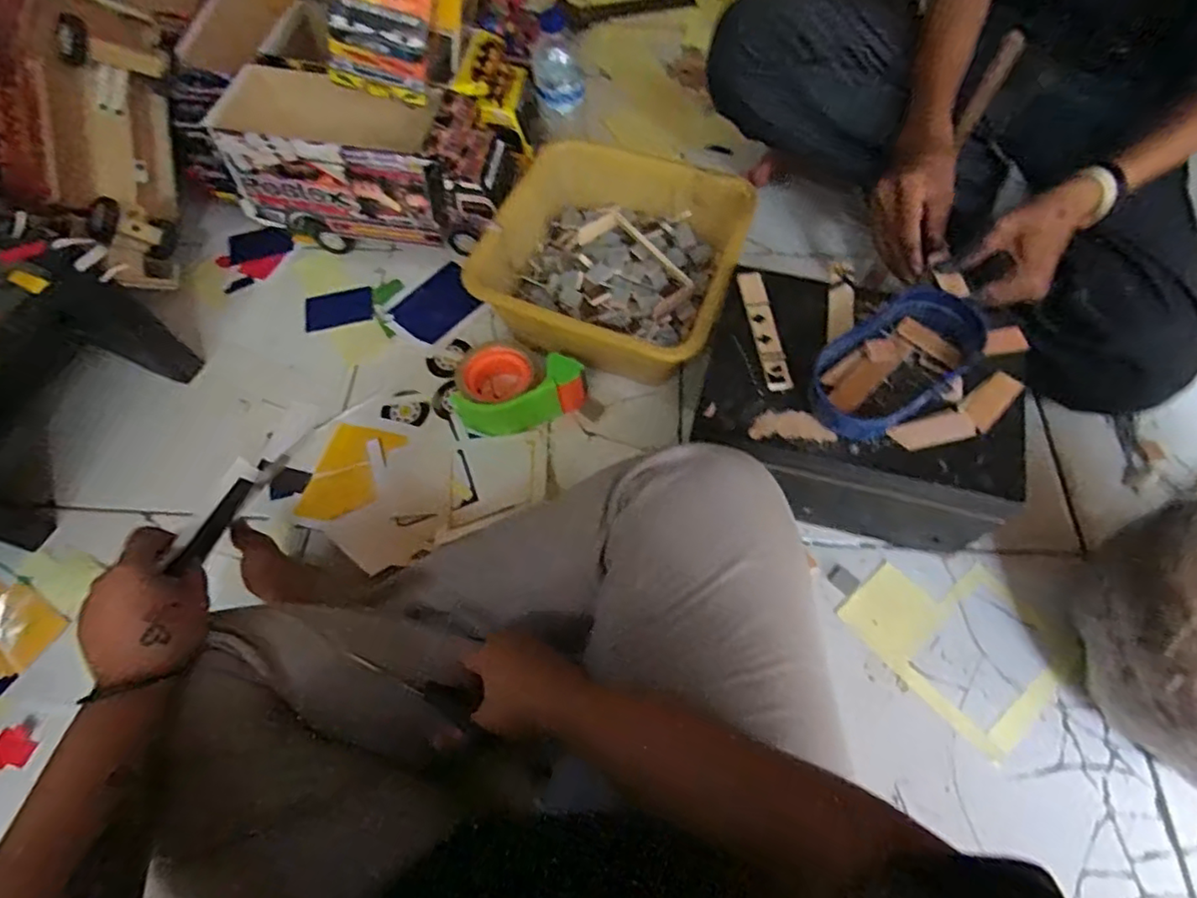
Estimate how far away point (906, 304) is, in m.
0.520
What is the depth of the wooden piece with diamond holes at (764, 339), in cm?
59.1
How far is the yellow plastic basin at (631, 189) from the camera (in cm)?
73.4
